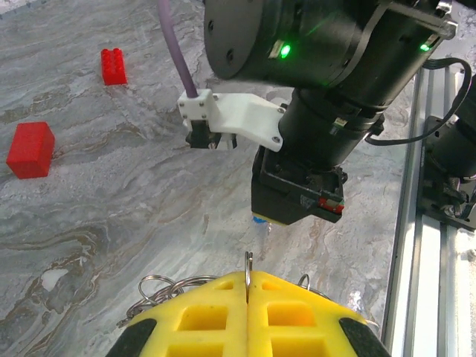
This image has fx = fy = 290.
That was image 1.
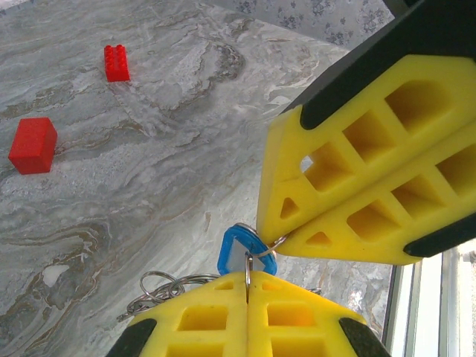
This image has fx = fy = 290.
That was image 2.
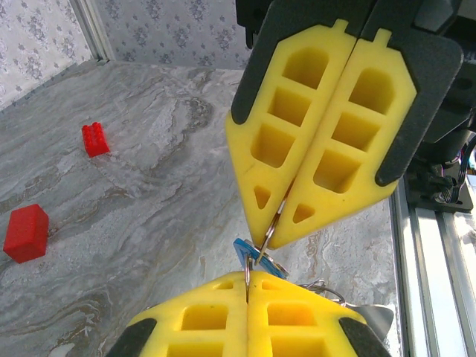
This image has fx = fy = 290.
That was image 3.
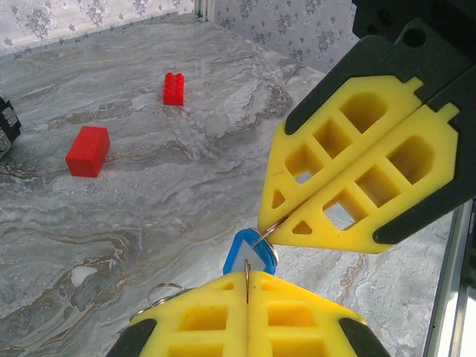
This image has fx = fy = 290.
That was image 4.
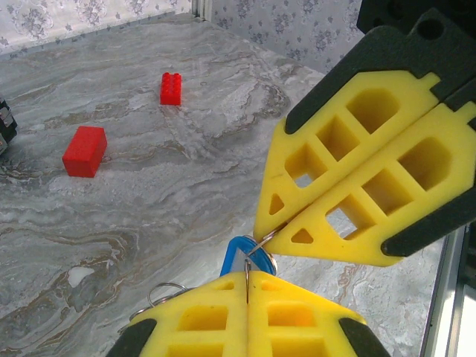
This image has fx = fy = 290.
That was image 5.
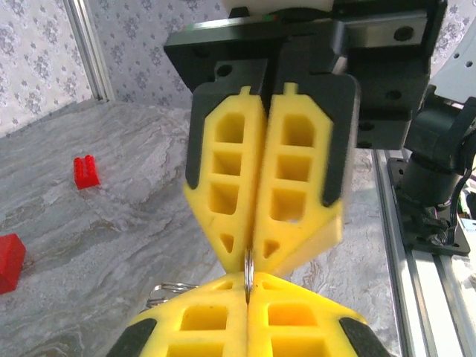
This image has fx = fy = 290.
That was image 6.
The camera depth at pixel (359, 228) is 37.1 cm.
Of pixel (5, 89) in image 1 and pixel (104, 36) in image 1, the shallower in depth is pixel (5, 89) in image 1.
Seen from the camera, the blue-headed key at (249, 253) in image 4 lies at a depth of 10.9 cm.
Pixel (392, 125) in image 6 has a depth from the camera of 12.5 cm.
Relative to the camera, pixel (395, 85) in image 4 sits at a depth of 8.0 cm.
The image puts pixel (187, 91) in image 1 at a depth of 19.3 cm.
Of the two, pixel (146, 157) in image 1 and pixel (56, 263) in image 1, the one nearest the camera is pixel (56, 263) in image 1.
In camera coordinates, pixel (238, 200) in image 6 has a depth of 9.6 cm.
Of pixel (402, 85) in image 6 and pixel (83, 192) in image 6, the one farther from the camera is pixel (83, 192) in image 6.
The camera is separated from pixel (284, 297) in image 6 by 7.3 cm.
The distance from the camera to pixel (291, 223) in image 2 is 7.7 cm.
